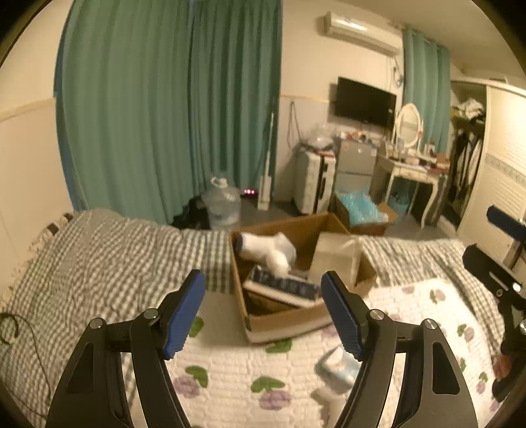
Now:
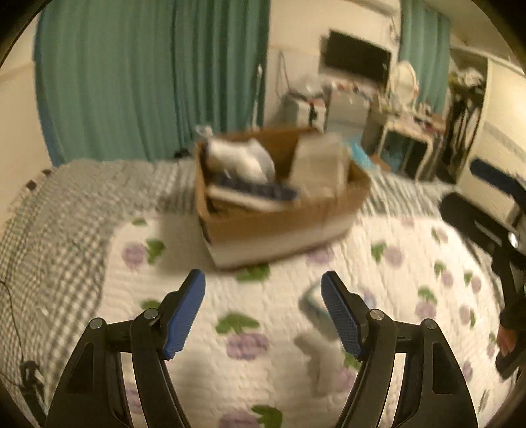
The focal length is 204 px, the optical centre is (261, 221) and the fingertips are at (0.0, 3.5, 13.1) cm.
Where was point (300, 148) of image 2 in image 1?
[321, 242]
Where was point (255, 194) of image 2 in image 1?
[284, 290]
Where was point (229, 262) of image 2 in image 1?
[262, 340]
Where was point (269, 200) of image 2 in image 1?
[295, 296]
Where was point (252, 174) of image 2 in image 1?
[280, 268]
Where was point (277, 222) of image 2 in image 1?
[302, 316]
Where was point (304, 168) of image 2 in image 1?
[323, 262]
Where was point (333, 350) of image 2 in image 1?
[339, 400]
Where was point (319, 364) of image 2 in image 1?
[329, 412]
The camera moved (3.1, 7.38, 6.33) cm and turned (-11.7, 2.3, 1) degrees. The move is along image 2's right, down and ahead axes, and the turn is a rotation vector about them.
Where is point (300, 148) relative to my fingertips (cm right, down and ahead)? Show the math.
Match in image 1: (321, 242)
Lens distortion: too large to triangulate
Depth by eye ≈ 28.9 cm
Right of the camera ≈ 5.9 cm
Down from the camera ≈ -11.0 cm
Offset = (right, down, depth) - fingertips = (5.9, -11.0, 28.9) - (0.0, 3.5, 13.1) = (5.9, -14.5, 15.8) cm
Between the fingers? no
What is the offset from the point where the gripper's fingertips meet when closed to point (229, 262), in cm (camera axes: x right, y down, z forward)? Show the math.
Match in image 1: (262, 340)
Lens distortion: too large to triangulate
Depth by eye ≈ 24.8 cm
Right of the camera = (x - centre x) × depth / focal length = (229 - 261) × 24.8 / 204 = -3.9 cm
Down from the camera = (y - centre y) × depth / focal length = (262 - 221) × 24.8 / 204 = 5.0 cm
Offset = (right, down, depth) - fingertips = (-3.9, 5.0, 24.8) - (0.0, 3.5, 13.1) = (-3.9, 1.5, 11.7) cm
Between the fingers? no
